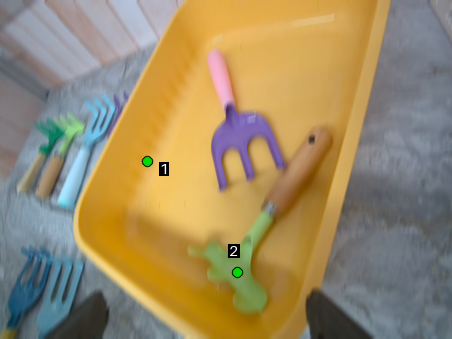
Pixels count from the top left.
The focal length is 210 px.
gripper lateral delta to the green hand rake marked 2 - right 25 mm
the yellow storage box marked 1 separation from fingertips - 217 mm
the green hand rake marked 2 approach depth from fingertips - 72 mm
